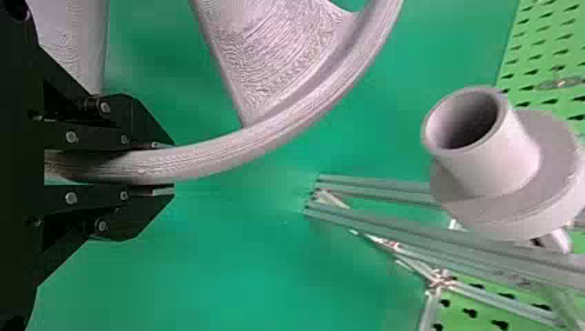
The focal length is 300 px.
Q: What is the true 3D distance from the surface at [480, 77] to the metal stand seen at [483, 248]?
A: The straight-line distance between the surface at [480, 77] and the metal stand seen at [483, 248] is 66.2 cm.
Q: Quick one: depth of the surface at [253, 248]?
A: The surface at [253, 248] appears at a camera distance of 35.9 cm.
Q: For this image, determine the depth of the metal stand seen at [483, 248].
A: Judging by eye, the metal stand seen at [483, 248] is 23.0 cm from the camera.
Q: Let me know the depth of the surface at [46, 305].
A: The camera is separated from the surface at [46, 305] by 23.9 cm.
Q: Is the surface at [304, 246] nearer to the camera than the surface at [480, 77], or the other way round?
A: From the camera's viewpoint, the closer of the surface at [480, 77] and the surface at [304, 246] is the surface at [304, 246].
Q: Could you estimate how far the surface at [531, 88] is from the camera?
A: The estimated depth of the surface at [531, 88] from the camera is 71.1 cm.
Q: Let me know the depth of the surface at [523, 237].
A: From the lens, the surface at [523, 237] is about 14.6 cm away.
